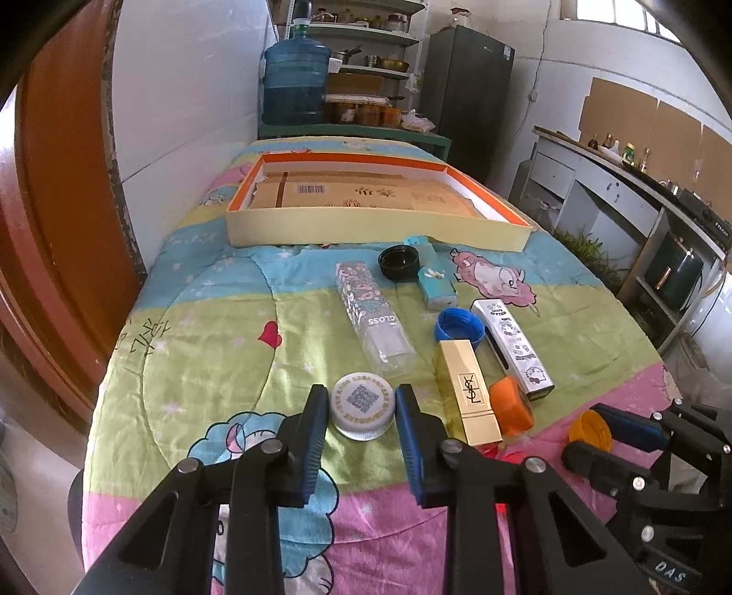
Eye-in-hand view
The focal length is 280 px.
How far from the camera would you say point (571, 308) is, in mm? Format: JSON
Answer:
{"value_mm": 211}
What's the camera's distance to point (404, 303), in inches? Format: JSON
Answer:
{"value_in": 7.3}
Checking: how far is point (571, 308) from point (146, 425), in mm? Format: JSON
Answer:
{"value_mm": 328}
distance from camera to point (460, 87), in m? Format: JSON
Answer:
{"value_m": 1.440}
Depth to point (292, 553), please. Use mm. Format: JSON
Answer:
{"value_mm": 76}
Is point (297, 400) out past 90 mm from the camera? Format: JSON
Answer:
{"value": true}
